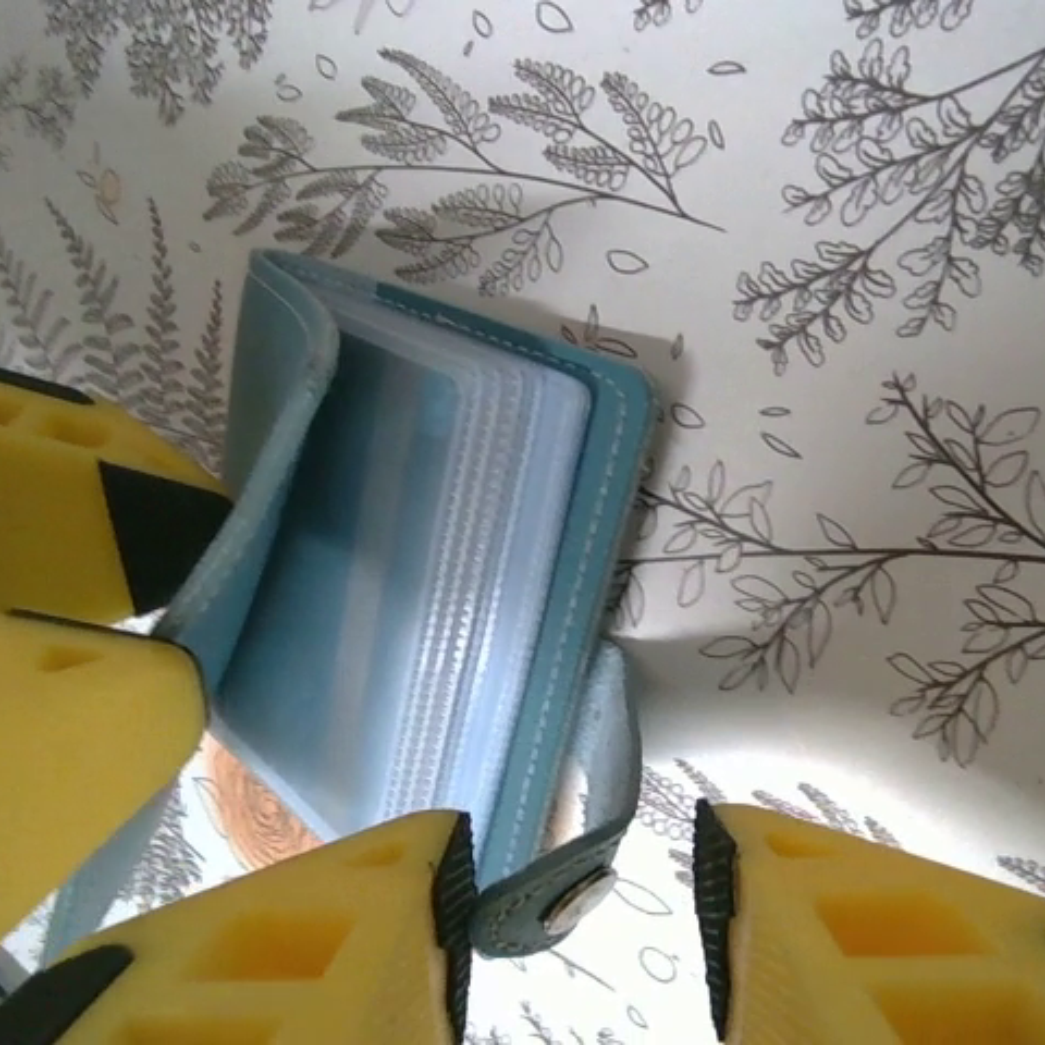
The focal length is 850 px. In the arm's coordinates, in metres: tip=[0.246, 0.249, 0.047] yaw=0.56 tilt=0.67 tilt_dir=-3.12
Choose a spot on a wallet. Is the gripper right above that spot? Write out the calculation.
Wallet: pixel (390, 608)
Where the gripper would land: (721, 742)
Gap right in the image: about -0.047 m
Gap up in the image: about 0.019 m
Image right, in the arm's axes = (cos(yaw), sin(yaw)) = (cos(0.56), sin(0.56)) = (0.847, 0.531)
Image up, in the arm's axes = (-sin(yaw), cos(yaw)) = (-0.531, 0.847)
Move = gap right * image right + gap up * image up = -0.047 * (0.847, 0.531) + 0.019 * (-0.531, 0.847) = (-0.050, -0.009) m
New position = tip + move = (0.246, 0.249) + (-0.050, -0.009) = (0.196, 0.240) m
Distance to move = sqrt((-0.050)^2 + (-0.009)^2) = 0.051 m
Lined up (within 0.02 m)? 0.051 >= 0.02, so no
